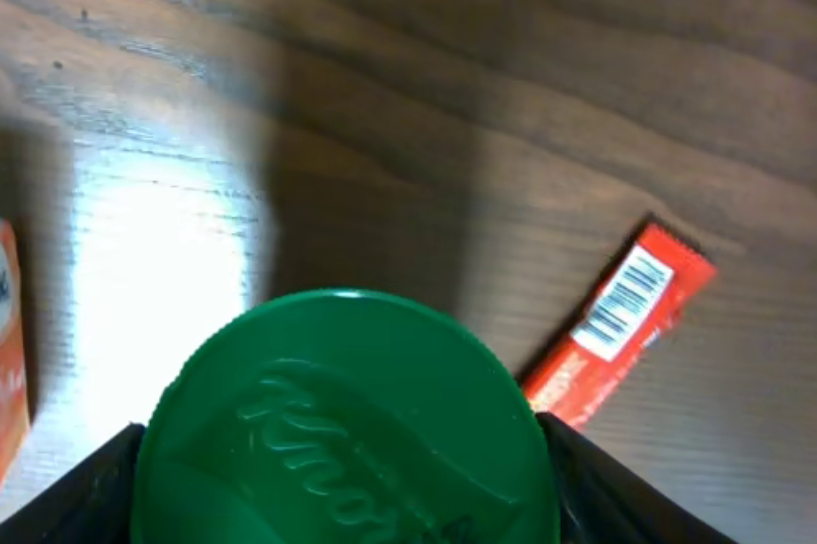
Judging from the image, how far is the red packet seen at column 663, row 273 from the barcode seen at column 630, row 295? -> Roughly 0.012 m.
Please report the distance between the lens and the barcode seen at column 630, row 295. -> Roughly 0.157 m.
Measure the width of the barcode seen at column 630, row 295 from the image. -> Roughly 0.015 m.
